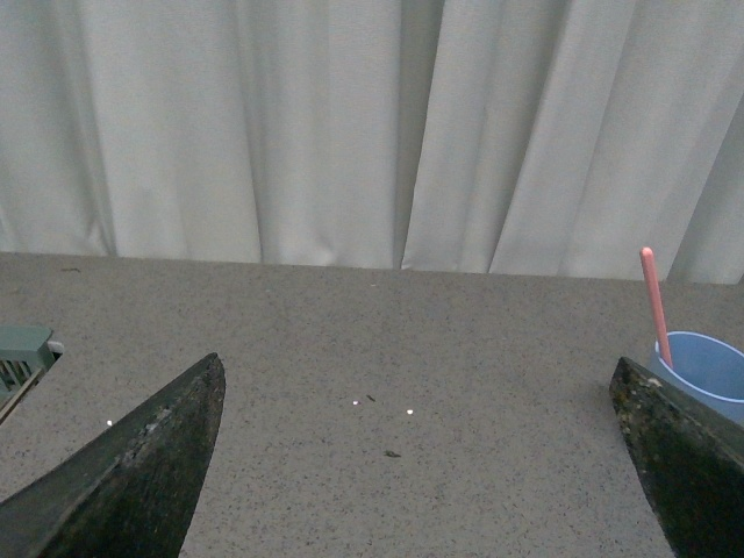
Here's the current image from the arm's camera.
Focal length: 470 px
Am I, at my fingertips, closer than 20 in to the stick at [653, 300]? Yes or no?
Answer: yes
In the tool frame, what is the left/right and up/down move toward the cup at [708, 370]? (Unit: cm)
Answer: 28.8 cm right; 19.8 cm down
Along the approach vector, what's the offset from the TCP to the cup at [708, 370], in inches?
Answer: roughly 9.3 in
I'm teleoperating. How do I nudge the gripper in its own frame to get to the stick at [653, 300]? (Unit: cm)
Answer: 21.4 cm right; 12.3 cm down; 23.2 cm forward
